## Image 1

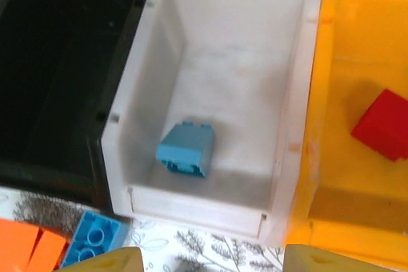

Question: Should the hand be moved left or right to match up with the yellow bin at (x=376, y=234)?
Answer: right

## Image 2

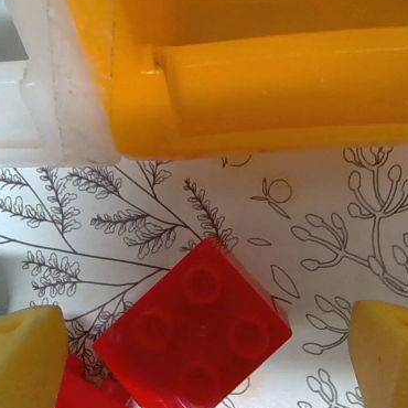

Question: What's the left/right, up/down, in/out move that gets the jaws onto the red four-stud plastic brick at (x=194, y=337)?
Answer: 0.1 in left, 0.5 in down, 0.3 in forward

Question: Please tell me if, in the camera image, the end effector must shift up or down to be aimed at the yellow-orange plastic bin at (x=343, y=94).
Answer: up

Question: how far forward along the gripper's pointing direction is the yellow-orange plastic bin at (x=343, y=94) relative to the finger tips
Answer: 0.6 in

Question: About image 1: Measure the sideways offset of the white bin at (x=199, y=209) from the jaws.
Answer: 0.3 in left

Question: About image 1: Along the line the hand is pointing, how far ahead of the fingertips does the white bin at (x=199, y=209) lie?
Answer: 4.0 in

